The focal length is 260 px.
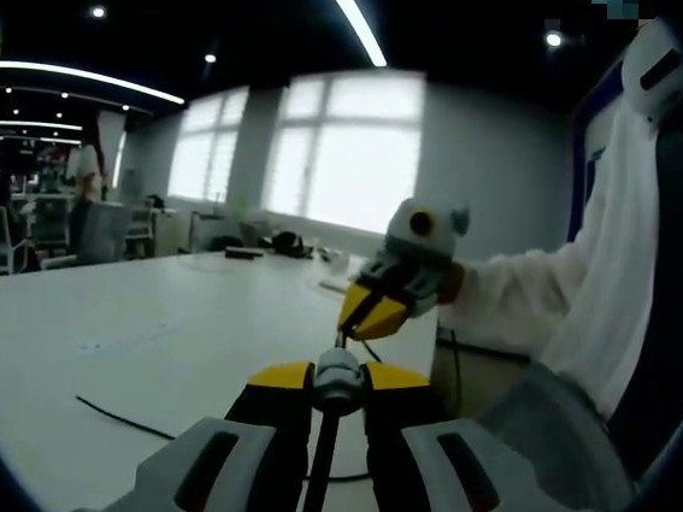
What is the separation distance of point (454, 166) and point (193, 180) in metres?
3.530

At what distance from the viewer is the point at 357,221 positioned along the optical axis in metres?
2.511

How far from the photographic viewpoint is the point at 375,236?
96.82 inches

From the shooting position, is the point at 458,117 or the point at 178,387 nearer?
the point at 178,387

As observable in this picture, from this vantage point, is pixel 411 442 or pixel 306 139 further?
pixel 306 139

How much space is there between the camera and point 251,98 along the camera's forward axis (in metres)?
2.796

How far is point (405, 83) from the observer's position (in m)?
2.137

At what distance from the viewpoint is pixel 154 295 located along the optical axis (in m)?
0.634

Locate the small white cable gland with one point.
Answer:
[339, 377]

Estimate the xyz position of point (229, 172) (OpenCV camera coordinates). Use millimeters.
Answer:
(-1478, -1091, 3016)

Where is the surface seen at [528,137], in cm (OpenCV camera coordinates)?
(179.2, -110.3, 175.7)

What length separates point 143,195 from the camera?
3.862m

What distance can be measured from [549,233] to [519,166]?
67.9cm

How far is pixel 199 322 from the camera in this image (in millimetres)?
581

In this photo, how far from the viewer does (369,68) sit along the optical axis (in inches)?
88.01

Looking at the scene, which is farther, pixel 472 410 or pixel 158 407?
pixel 472 410

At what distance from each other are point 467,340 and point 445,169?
1705 mm

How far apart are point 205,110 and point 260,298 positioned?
3.795 meters
